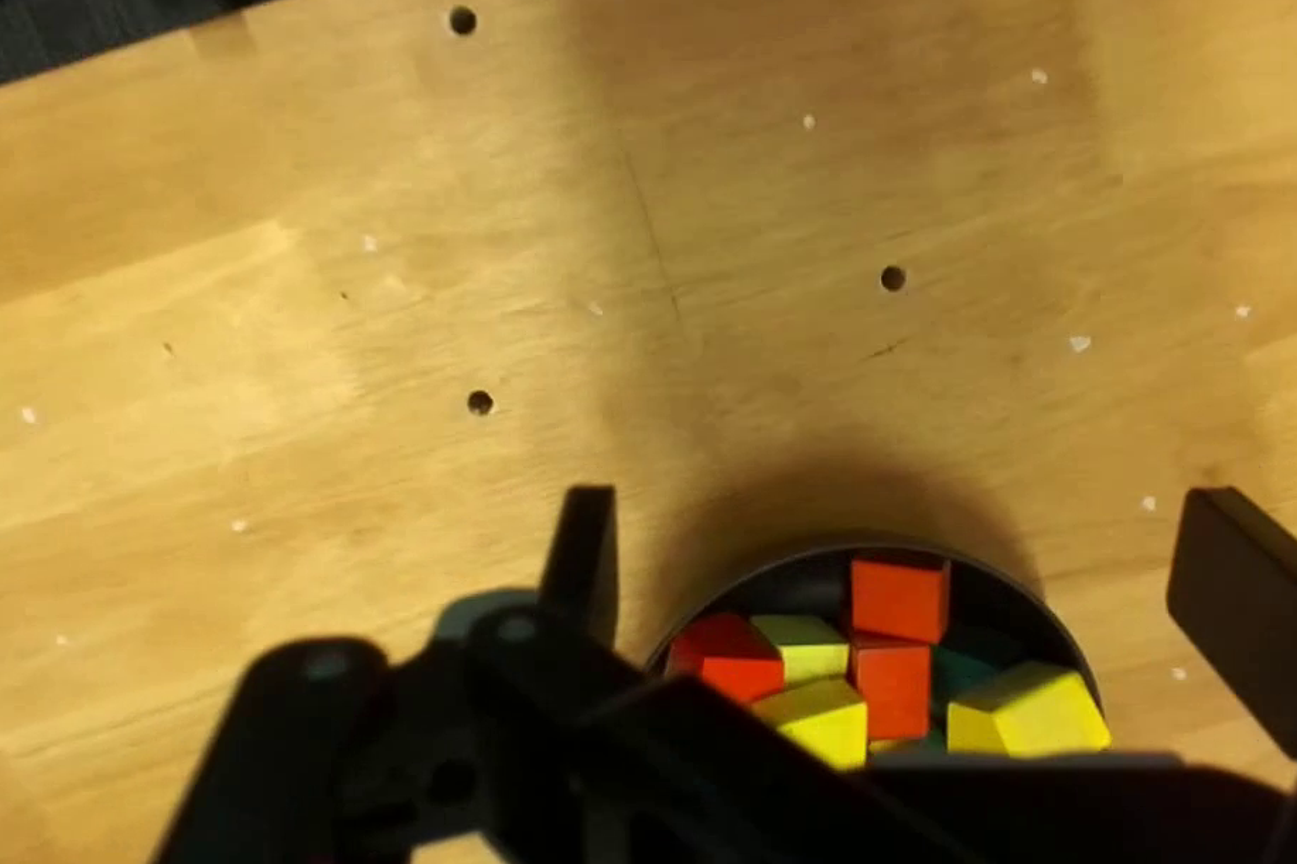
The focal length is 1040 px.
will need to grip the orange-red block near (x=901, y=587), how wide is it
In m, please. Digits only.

0.034

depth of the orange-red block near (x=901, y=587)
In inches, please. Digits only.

14.8

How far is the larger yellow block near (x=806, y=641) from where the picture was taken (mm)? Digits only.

383

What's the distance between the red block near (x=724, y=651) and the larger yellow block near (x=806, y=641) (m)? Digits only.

0.031

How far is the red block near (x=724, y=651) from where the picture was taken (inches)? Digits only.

14.8

